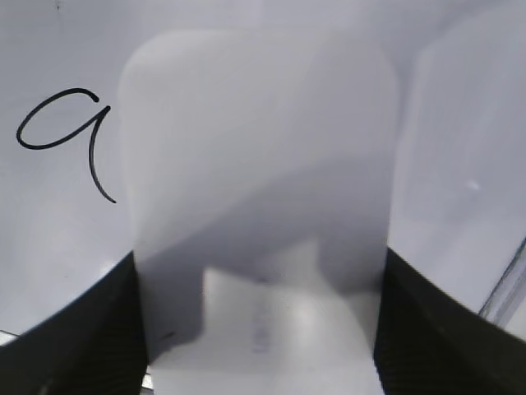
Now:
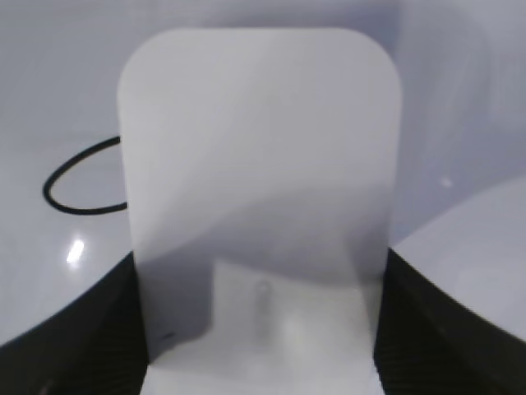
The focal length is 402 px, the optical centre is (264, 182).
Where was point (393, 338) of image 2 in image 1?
on the gripper
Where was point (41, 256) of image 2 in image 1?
[24, 185]
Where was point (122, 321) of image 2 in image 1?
on the gripper
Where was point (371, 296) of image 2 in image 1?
moved
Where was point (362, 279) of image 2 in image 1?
moved
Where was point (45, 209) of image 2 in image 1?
[22, 153]
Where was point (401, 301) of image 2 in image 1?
on the gripper
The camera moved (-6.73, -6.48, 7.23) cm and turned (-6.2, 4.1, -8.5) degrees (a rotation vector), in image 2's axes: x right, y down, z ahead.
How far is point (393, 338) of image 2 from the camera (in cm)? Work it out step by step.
In image 1: it moves with the camera, so can't triangulate
Depth by eye: about 9.5 cm
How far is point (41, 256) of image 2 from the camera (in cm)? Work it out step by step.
In image 1: (24, 185)
Lens distortion: small
Corrected for the turn = (24, 185) rotated by (6.2, -4.1, 8.5) degrees = (-14, 101)
Disparity in y = 101 - 256 = -155 px
Pixels from centre = 101 - 182 = -81 px
Depth = (focal length * move down - pixels from centre * move ahead) / disparity = (402 * (-6.48) - (-81) * 7.23) / (-155) = (-2604.96 - (-585.63)) / (-155) = -2019.33 / (-155) = 13.0 cm
